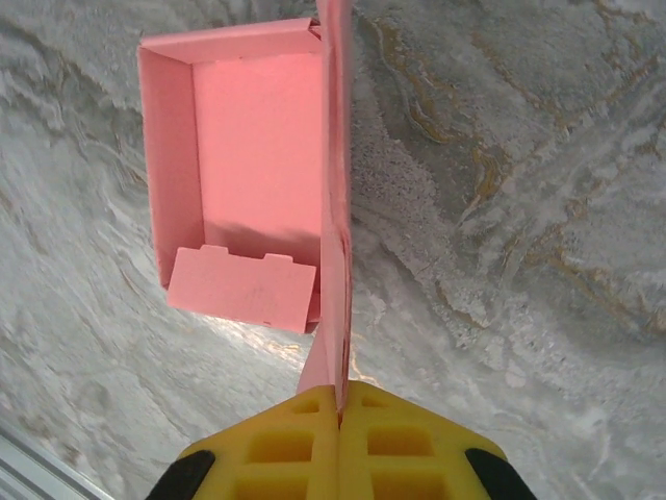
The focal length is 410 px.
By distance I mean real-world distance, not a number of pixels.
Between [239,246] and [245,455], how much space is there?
22.0 centimetres

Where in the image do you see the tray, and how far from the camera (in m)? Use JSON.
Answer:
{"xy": [250, 146], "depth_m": 0.255}

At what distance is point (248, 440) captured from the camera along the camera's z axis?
68 mm

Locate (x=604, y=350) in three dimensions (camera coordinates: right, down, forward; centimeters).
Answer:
(15.2, 5.6, 22.7)

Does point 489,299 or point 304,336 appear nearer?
point 489,299

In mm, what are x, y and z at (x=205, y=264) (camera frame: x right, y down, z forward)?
(-79, 8, 250)

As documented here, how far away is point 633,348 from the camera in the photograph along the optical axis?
223mm

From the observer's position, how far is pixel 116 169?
31.0cm

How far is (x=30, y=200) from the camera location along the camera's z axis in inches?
13.26

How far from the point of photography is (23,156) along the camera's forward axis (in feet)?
1.099

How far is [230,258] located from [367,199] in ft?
0.305

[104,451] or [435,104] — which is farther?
[104,451]

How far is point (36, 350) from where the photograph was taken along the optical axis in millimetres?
349

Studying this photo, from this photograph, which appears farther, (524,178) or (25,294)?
(25,294)

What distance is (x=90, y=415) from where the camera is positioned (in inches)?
13.30

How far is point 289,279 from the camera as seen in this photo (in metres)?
0.233

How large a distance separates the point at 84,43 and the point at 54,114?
0.061 metres

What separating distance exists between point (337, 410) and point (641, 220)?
0.725ft
